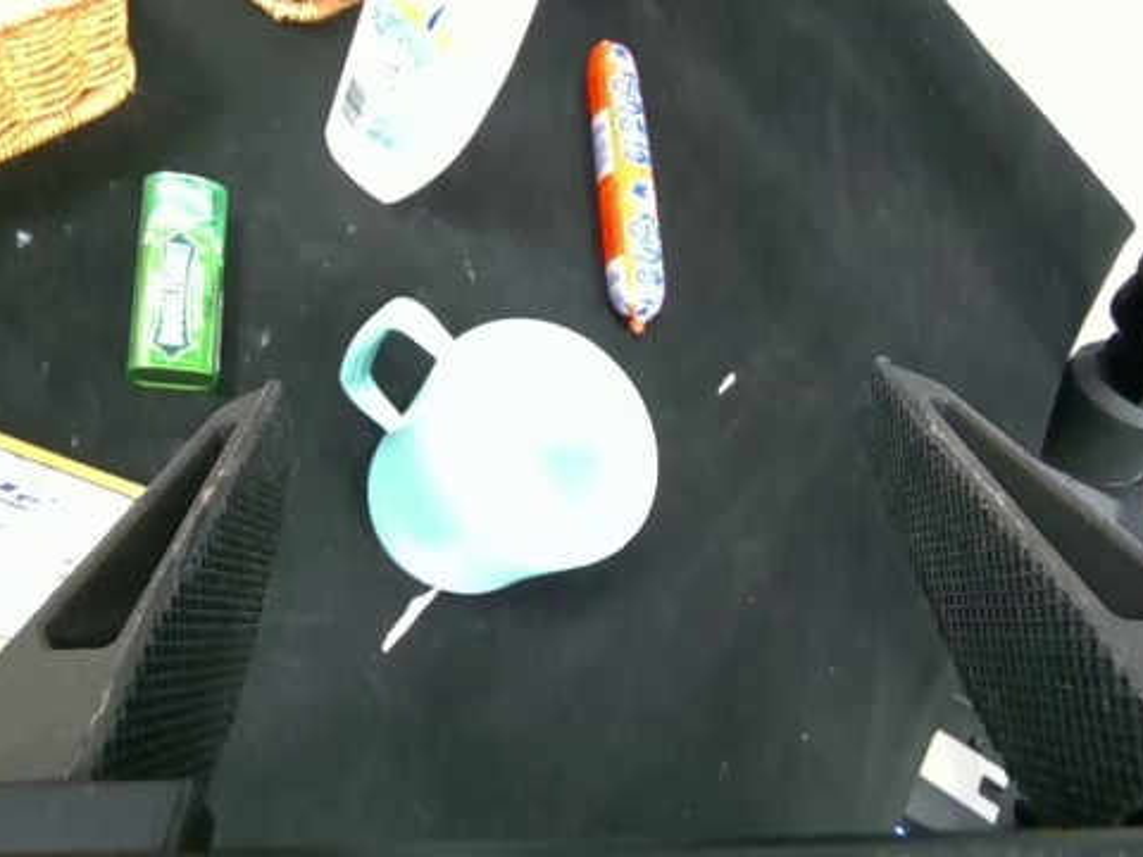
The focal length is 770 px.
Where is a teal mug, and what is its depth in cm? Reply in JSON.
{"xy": [508, 477], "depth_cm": 22.4}
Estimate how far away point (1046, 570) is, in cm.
8.2
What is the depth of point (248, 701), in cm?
25.6
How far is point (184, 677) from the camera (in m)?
0.08
